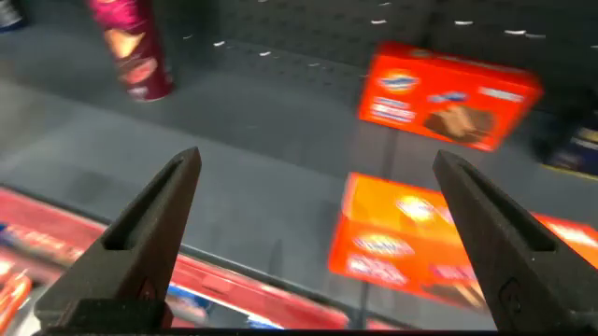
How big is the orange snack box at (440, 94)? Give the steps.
Real span ≈ 18.6 cm
Opposite edges: (368, 76), (522, 115)
Apparent span = √((522 − 368)² + (115 − 76)²) = 159 px
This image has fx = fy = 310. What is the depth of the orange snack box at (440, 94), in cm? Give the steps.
Distance from the camera = focal length × real span ÷ apparent span = 310 × 18.6 ÷ 159 = 36.3 cm
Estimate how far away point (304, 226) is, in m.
0.313
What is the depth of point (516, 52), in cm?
37.6
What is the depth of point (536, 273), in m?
0.070
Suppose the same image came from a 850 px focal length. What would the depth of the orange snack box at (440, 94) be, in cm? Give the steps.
Distance from the camera = focal length × real span ÷ apparent span = 850 × 18.6 ÷ 159 = 99.4 cm
